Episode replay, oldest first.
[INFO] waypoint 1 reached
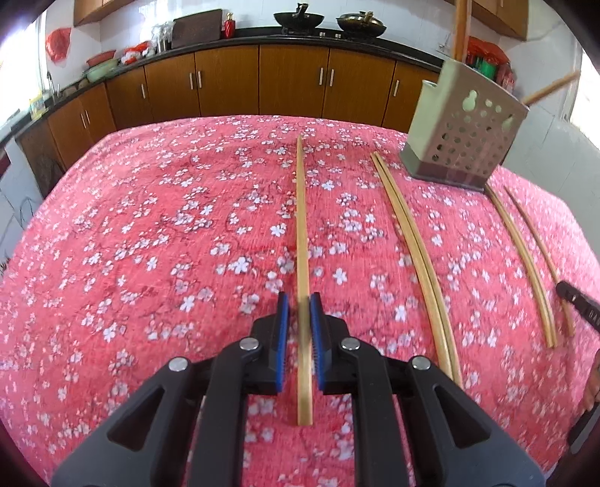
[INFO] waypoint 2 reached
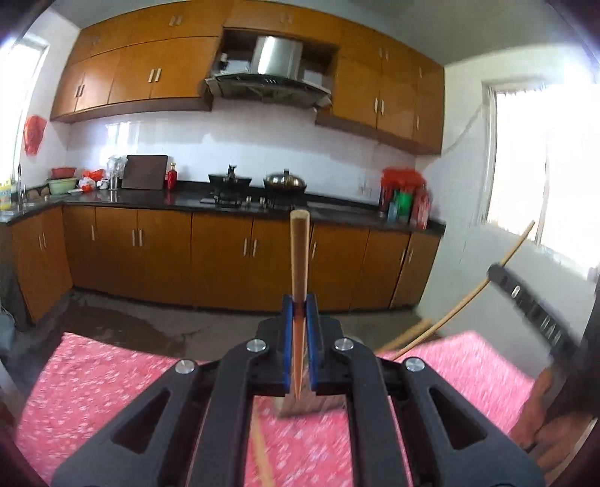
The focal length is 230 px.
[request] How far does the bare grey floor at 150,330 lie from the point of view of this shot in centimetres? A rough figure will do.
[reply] ~117 cm.
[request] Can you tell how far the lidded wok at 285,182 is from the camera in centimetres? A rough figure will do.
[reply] ~149 cm.
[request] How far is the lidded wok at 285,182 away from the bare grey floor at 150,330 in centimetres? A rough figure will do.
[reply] ~132 cm.
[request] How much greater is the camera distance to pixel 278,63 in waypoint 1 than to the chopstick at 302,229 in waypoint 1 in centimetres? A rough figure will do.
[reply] ~79 cm.
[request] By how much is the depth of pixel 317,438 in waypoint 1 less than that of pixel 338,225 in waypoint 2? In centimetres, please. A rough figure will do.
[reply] 139 cm.
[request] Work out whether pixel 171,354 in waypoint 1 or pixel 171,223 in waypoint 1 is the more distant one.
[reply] Pixel 171,223 in waypoint 1.
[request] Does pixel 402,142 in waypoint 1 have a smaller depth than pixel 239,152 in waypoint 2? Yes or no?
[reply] Yes.
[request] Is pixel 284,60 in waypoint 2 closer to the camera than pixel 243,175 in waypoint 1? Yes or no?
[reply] No.
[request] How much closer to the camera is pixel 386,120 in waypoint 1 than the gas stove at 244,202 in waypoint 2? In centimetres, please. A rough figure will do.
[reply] 25 cm.
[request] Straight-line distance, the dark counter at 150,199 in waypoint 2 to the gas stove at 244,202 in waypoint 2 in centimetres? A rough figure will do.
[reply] ~65 cm.
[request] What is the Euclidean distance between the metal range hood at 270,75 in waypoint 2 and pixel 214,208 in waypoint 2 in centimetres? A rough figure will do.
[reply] ~91 cm.
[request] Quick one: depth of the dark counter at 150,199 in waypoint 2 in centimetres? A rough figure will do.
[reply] ~128 cm.
